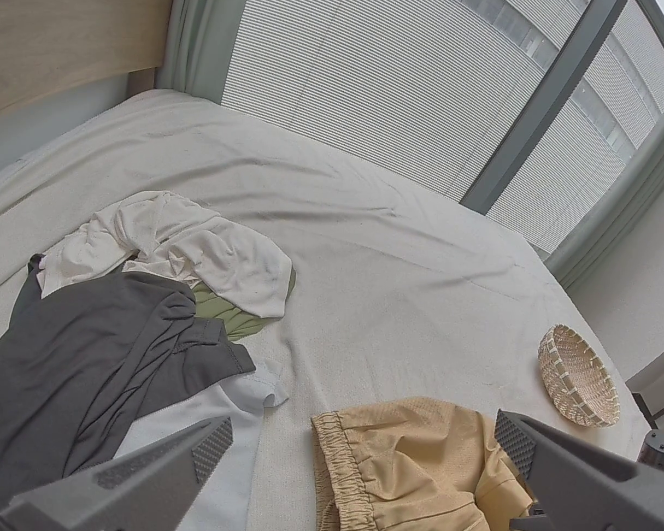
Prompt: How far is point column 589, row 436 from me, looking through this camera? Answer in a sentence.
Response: Measured from the camera, point column 589, row 436 is 16.2 in away.

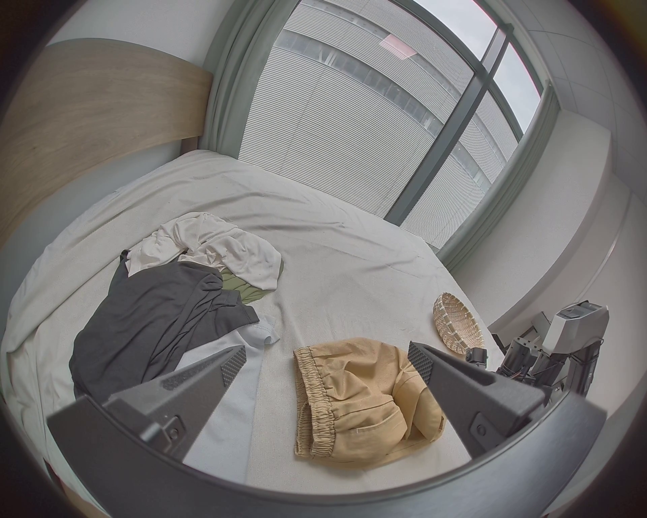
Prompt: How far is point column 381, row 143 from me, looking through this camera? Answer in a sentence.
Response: Measured from the camera, point column 381, row 143 is 43.5 in away.

